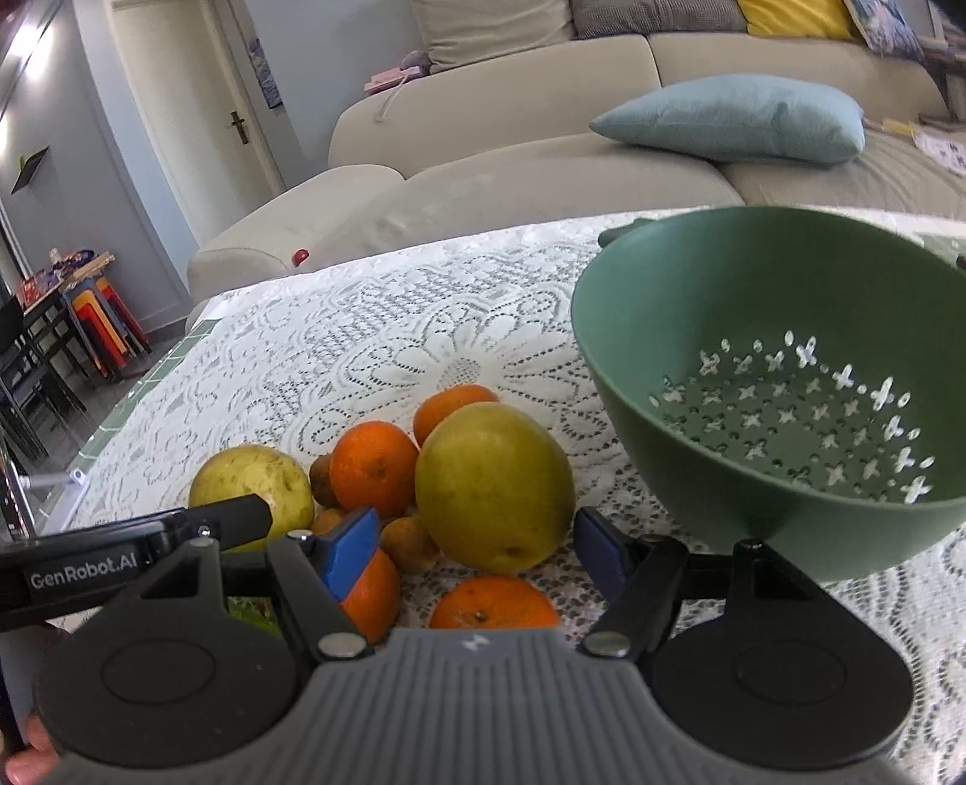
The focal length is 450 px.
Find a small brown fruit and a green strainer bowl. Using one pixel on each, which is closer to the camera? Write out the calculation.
Small brown fruit: at (407, 541), depth ≈ 17.7 cm
Green strainer bowl: at (776, 361), depth ≈ 21.4 cm
Depths: 17.7 < 21.4
Closer to the camera: small brown fruit
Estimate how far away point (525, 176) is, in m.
0.633
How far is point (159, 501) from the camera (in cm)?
28.7
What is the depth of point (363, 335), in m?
0.387
